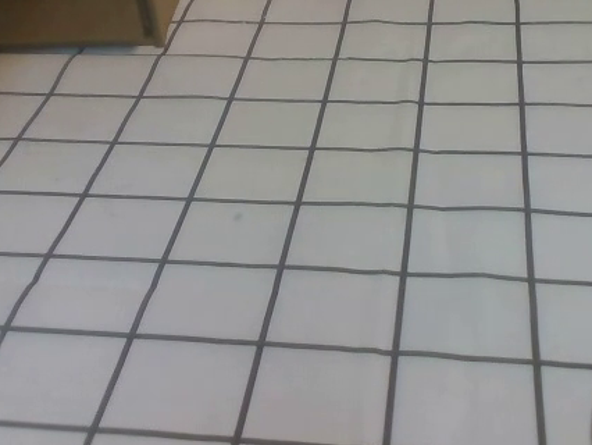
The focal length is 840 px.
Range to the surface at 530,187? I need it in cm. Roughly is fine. 35 centimeters
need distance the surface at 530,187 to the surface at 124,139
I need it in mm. 193 millimeters
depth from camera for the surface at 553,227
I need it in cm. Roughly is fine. 33 centimeters
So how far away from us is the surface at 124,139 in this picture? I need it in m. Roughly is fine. 0.41 meters
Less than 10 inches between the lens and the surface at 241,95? No
